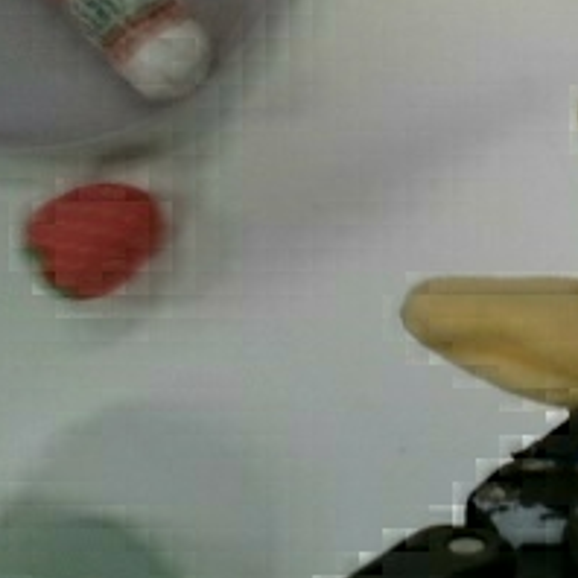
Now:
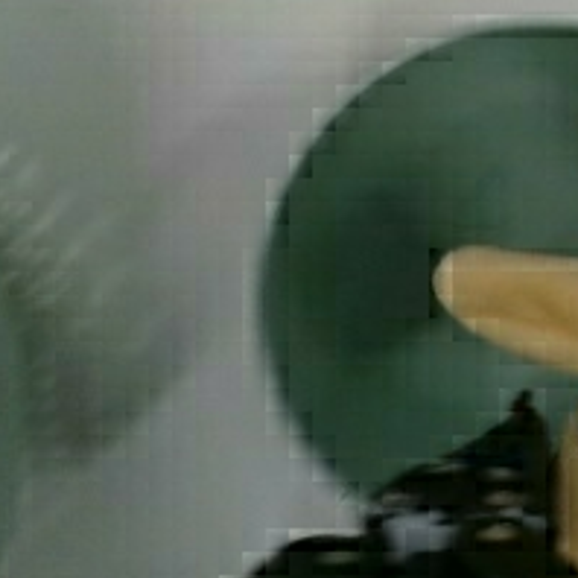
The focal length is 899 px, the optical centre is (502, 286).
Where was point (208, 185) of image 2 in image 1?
out of view
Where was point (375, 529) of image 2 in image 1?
on the gripper
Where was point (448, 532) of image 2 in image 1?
on the gripper
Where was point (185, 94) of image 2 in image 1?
out of view
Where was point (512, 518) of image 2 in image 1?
on the gripper
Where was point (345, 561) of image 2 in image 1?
on the gripper
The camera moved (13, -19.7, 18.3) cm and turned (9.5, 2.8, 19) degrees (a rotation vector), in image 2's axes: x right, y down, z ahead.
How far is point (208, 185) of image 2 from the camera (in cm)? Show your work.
Same point in image 1: out of view, so can't triangulate
Estimated depth ≈ 28.2 cm
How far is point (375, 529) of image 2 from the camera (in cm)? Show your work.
Same point in image 1: it moves with the camera, so can't triangulate
Estimated depth ≈ 11.2 cm
